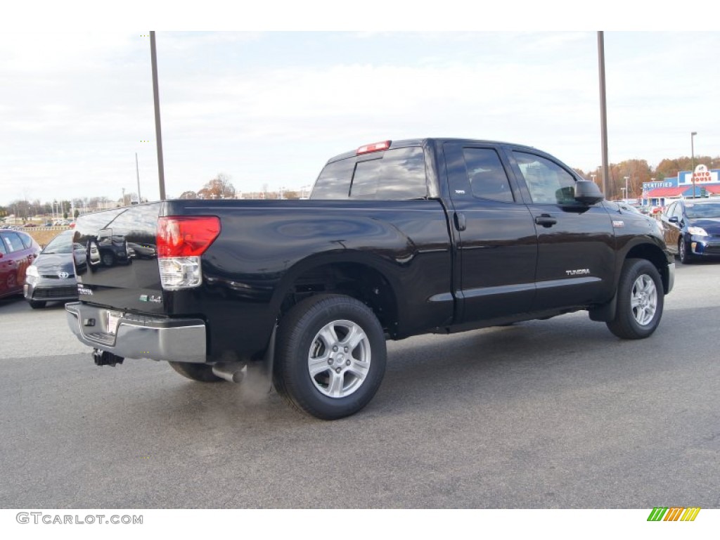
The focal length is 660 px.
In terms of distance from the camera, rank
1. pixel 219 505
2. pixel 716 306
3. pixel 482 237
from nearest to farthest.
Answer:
pixel 219 505 < pixel 482 237 < pixel 716 306

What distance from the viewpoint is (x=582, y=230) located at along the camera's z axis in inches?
244

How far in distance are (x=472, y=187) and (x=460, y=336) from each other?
2463 millimetres

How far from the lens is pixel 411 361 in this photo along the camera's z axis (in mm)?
6312

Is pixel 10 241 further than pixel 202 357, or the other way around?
pixel 10 241

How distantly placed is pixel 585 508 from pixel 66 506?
2.54 m

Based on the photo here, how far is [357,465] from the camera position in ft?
12.3

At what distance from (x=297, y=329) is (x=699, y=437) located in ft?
8.36

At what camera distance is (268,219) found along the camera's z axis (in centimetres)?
421

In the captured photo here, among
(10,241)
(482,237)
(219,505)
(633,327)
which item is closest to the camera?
(219,505)

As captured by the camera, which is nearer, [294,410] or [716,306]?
[294,410]

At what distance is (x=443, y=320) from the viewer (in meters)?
5.14

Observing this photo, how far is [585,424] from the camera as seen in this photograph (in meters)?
4.30

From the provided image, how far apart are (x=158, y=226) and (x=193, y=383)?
2134 millimetres

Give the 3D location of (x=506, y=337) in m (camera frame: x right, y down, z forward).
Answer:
(1.61, 0.74, 7.30)

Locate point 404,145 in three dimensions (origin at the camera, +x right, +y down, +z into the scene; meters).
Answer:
(0.38, -1.04, 5.58)

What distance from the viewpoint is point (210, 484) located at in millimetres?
3539

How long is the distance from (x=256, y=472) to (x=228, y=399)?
1554 millimetres

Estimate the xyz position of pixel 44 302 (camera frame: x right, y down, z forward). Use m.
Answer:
(-5.61, 0.58, 11.81)

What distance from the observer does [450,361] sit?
6.28 m

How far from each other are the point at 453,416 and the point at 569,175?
301 centimetres

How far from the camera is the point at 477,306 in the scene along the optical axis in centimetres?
527
